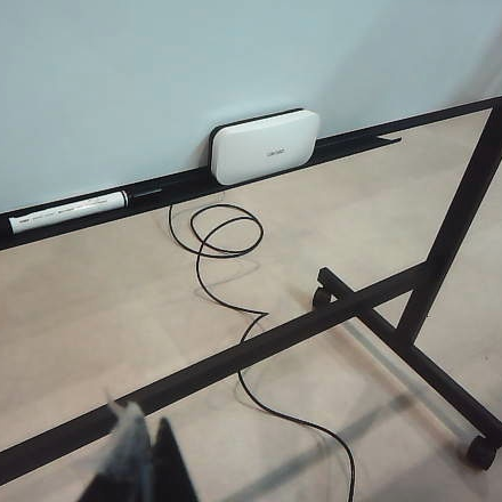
* **depth reading for the thin white stick:** 47cm
* **the thin white stick lateral offset:** left: 11cm
